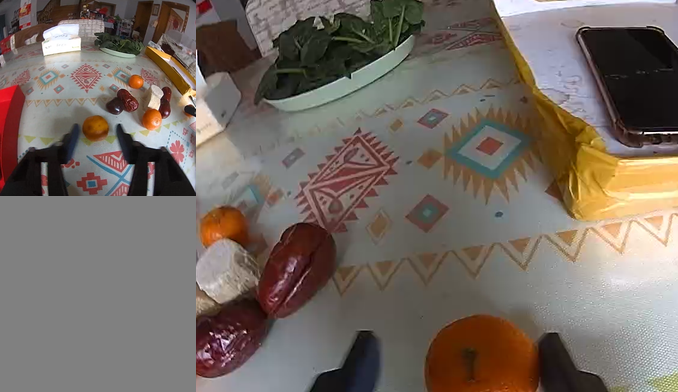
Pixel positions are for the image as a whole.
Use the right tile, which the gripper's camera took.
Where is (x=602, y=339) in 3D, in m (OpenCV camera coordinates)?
(0.059, 0.050, 0.115)

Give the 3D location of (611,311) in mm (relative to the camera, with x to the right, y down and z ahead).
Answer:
(65, 42, 121)

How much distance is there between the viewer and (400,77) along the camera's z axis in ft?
1.028

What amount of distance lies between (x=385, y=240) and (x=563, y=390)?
119 mm

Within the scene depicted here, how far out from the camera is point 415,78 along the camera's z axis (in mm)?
303

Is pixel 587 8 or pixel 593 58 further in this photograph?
pixel 587 8

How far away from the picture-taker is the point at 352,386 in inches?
3.30

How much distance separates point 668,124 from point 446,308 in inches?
5.78

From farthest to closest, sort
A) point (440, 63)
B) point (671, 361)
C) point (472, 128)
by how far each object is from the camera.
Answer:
point (440, 63) → point (472, 128) → point (671, 361)

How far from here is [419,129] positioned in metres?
0.243

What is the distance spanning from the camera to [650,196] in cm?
13.1

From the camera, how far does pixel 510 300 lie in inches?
5.41

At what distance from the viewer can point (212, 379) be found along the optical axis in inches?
5.78

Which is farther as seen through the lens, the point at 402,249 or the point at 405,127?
the point at 405,127

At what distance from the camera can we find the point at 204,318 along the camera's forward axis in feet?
0.457

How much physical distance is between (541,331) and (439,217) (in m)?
0.078

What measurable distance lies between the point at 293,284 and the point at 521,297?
0.321 ft
